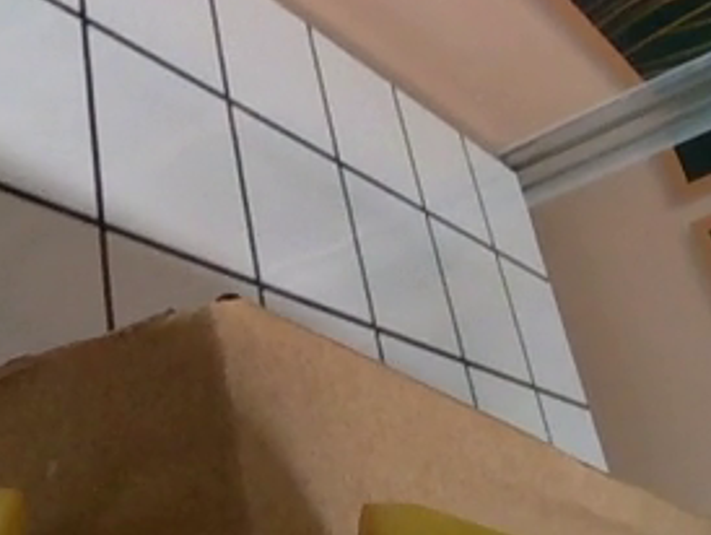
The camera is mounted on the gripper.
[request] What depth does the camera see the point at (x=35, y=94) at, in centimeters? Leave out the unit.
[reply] 37.7
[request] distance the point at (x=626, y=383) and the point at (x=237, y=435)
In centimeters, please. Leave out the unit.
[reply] 79.1
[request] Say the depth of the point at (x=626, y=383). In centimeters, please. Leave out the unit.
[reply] 84.8
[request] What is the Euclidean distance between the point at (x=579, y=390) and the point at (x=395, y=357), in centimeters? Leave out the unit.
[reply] 26.9
